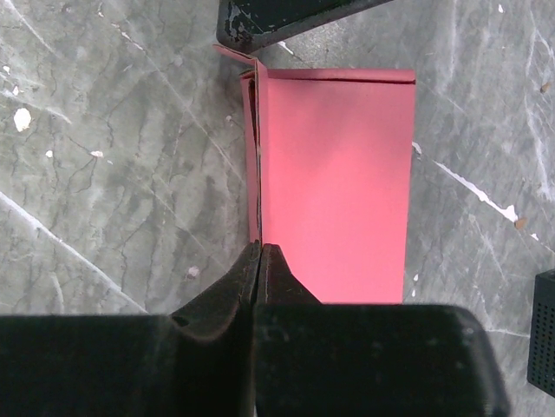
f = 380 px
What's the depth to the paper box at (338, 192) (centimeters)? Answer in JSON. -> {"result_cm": 17.1}
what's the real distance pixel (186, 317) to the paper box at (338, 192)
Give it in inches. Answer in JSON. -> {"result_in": 4.3}
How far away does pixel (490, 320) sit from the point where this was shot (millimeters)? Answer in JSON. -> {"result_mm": 285}
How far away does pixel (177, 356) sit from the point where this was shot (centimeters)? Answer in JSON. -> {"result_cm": 3.8}
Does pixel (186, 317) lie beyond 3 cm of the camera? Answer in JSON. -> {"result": true}
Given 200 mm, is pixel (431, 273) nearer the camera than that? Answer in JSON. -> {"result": false}
